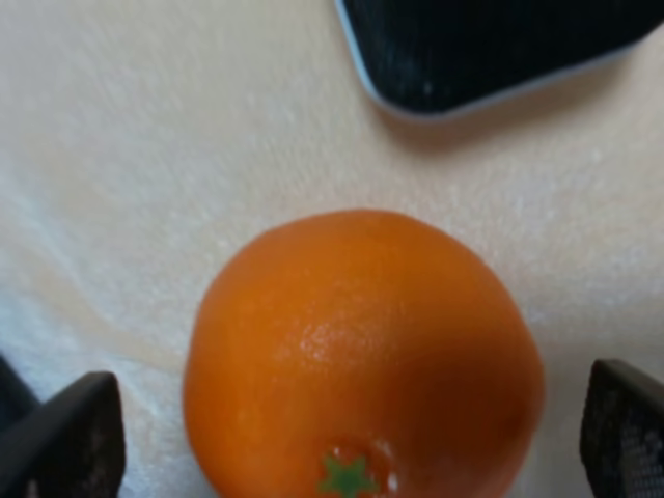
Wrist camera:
What distance is the surface at column 316, row 166 from the camera at in centimeters? Answer: around 14.9 cm
What is the depth value of the surface at column 483, row 472 in centimeters? Answer: around 11.6 cm
How far off is the surface at column 548, row 120 from whoever took this picture in centimeters? Answer: around 13.8 cm
In terms of depth, which comes first from the camera: the surface at column 380, row 326 or the surface at column 289, row 201? Answer: the surface at column 380, row 326
What is the depth value of the surface at column 51, row 28 in centimeters? Answer: around 14.7 cm
Give me the direct distance from the surface at column 51, row 28 to the surface at column 289, row 201. [centimeters] Answer: around 6.8 cm
What depth would a depth sensor at the camera report for the surface at column 342, row 285 in centimeters? Answer: around 11.6 cm
